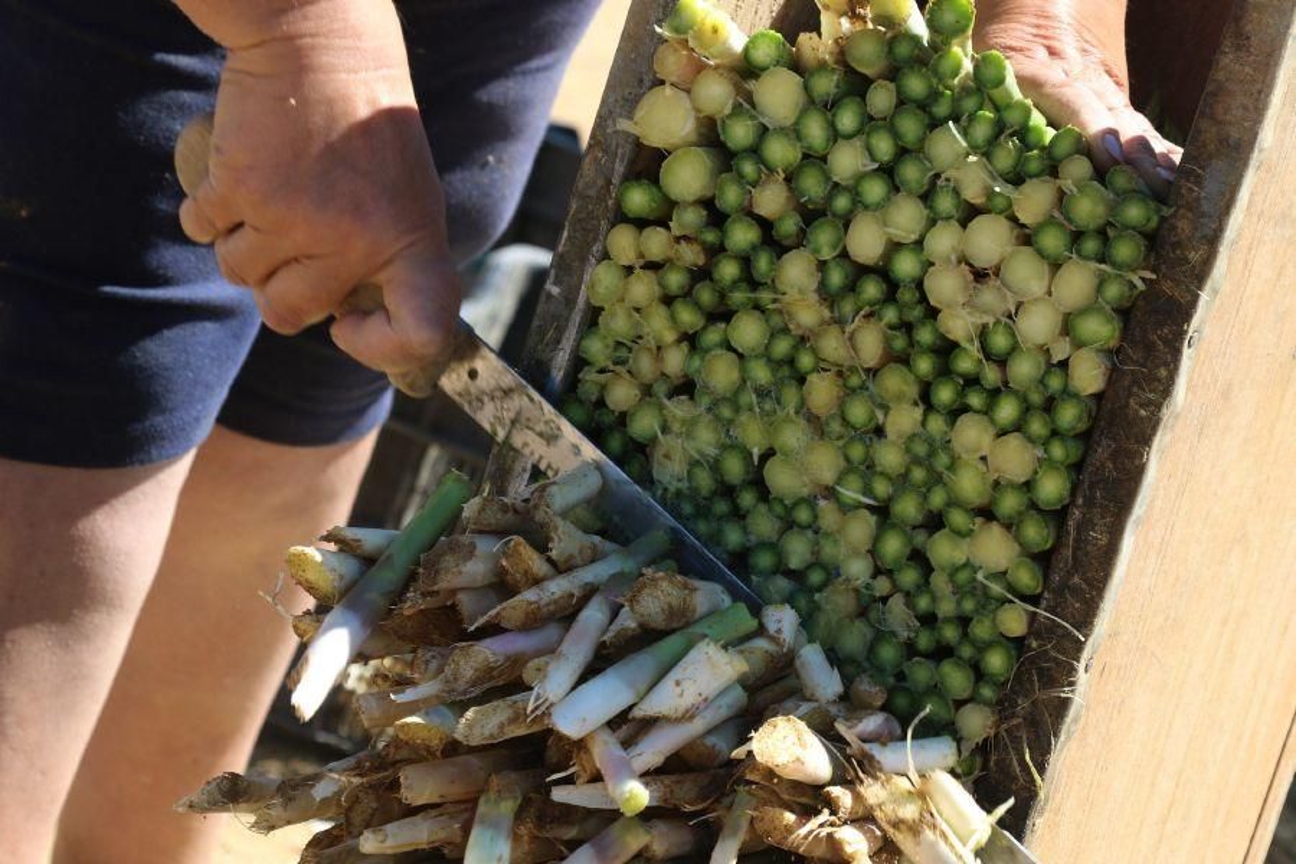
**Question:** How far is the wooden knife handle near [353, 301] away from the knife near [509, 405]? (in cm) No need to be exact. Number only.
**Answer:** 8

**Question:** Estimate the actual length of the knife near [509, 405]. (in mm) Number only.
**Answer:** 300

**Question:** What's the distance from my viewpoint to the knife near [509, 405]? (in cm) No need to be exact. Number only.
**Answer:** 91

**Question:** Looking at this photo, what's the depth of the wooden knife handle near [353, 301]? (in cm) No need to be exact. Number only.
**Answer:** 91

